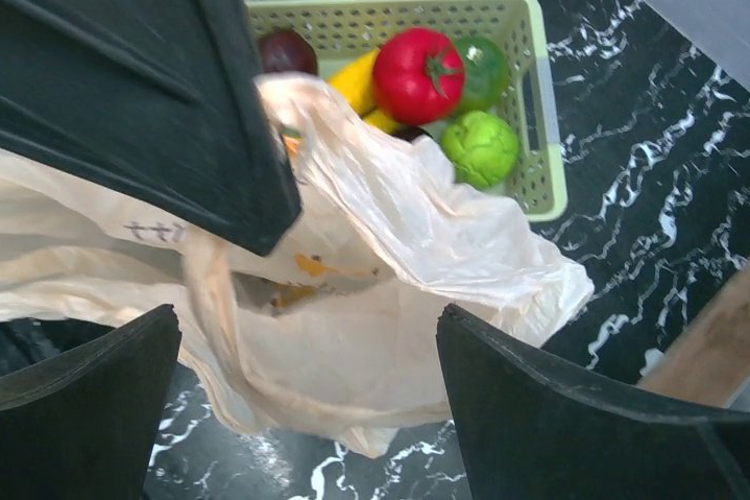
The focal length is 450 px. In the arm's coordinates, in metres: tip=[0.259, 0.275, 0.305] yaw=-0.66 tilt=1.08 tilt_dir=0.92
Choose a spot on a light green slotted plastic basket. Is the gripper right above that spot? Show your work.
Light green slotted plastic basket: at (343, 26)
Where the gripper would land: (312, 339)
Error right in the image ≈ 0.033 m
Error up in the image ≈ 0.287 m
Image right, in the arm's axes = (cos(yaw), sin(yaw)) = (cos(-0.66), sin(-0.66)) = (0.790, -0.613)
Image up, in the arm's axes = (-sin(yaw), cos(yaw)) = (0.613, 0.790)
Move = error right * image right + error up * image up = 0.033 * (0.790, -0.613) + 0.287 * (0.613, 0.790) = (0.202, 0.207) m
Target = tip + move = (0.259, 0.275) + (0.202, 0.207) = (0.461, 0.482) m
Length of the move = sqrt(0.202^2 + 0.207^2) = 0.289 m
Lined up (within 0.02 m)? 0.289 >= 0.02, so no
